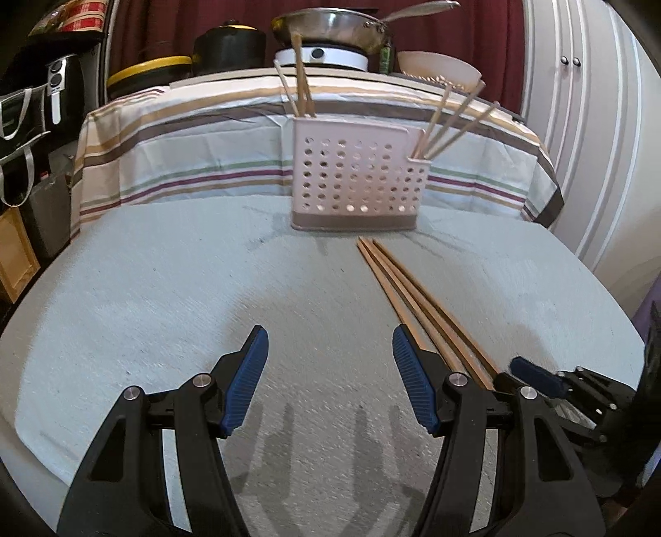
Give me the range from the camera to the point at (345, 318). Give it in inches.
8.6 inches.
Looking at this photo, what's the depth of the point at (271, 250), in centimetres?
29.3 centimetres.
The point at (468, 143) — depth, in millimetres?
460 millimetres.
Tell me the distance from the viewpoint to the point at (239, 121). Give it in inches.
16.7 inches.
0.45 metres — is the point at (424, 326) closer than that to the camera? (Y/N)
Y.
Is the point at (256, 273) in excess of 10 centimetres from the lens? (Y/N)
Y.
